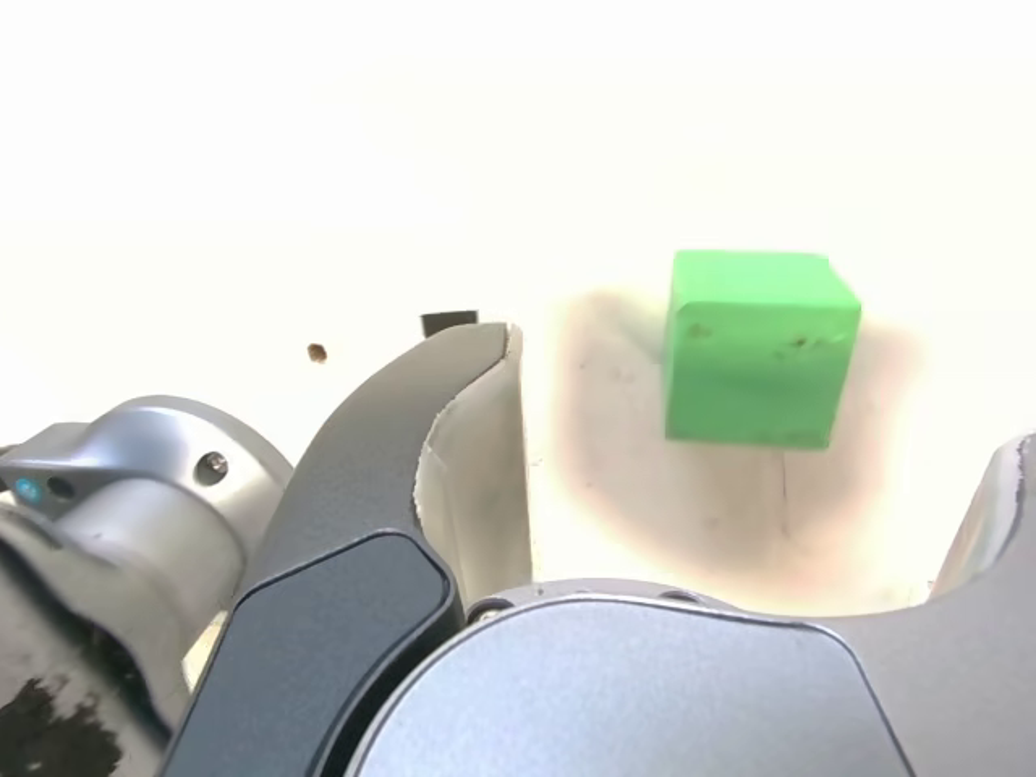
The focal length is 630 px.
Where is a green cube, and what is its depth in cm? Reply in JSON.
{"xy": [761, 327], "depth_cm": 13.3}
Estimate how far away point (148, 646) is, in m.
0.18
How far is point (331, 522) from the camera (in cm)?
7.5
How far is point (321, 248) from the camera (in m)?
0.18
